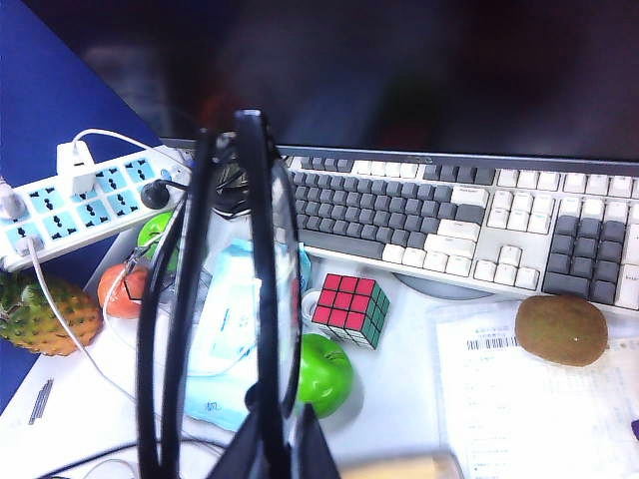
Along the viewing direction, how far away is the puzzle cube at (349, 310)? Reply in plain English. It's roughly 18.2 inches from the lens.
Along the viewing direction, how far away is the keyboard at (469, 225)? Reply in plain English. It's roughly 18.5 inches from the lens.
Along the viewing direction, how far away is the brown kiwi at (561, 330)? Reply in plain English. It's roughly 14.7 inches from the lens.
Along the viewing direction, how far away is the point at (613, 357)? Reply in plain English. It's roughly 15.4 inches from the lens.
Along the viewing direction, how far away is the point at (367, 169)? Reply in plain English. It's roughly 21.8 inches from the lens.
Along the viewing direction, how far away is the point at (592, 337)? Reply in plain English. It's roughly 14.4 inches from the lens.
